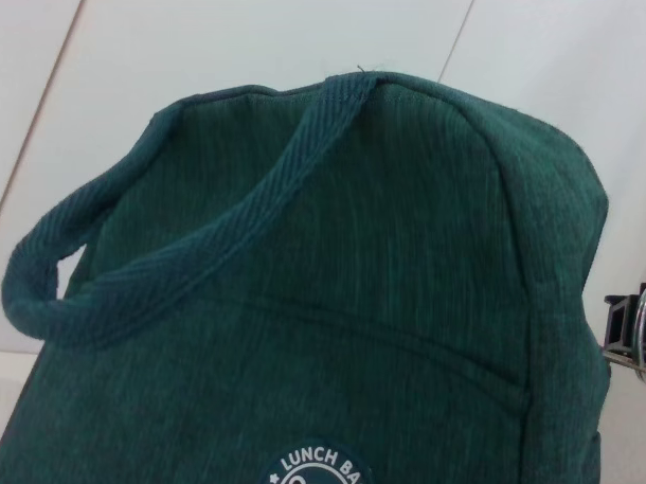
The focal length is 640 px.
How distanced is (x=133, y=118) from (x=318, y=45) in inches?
6.78

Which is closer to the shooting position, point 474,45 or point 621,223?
point 474,45

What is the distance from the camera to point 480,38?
27.02 inches

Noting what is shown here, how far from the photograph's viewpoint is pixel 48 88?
1.268ft

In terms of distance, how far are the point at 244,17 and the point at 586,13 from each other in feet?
1.815

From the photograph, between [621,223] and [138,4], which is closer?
[138,4]

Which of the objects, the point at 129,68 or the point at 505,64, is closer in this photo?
the point at 129,68

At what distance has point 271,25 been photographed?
0.486 m

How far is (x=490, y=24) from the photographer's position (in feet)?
2.269

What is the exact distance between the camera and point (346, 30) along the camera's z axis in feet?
1.779

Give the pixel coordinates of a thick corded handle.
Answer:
(138,273)

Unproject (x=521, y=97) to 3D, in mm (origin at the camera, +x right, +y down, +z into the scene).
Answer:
(238, -173, 786)

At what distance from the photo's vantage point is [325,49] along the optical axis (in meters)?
0.532

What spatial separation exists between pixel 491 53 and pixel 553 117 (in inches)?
7.78

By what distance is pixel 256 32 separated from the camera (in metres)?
0.478

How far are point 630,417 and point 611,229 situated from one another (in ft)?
1.498

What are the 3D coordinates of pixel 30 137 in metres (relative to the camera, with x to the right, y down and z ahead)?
(-0.177, -0.063, 0.389)

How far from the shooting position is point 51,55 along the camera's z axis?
1.249 feet

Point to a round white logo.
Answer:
(317, 477)
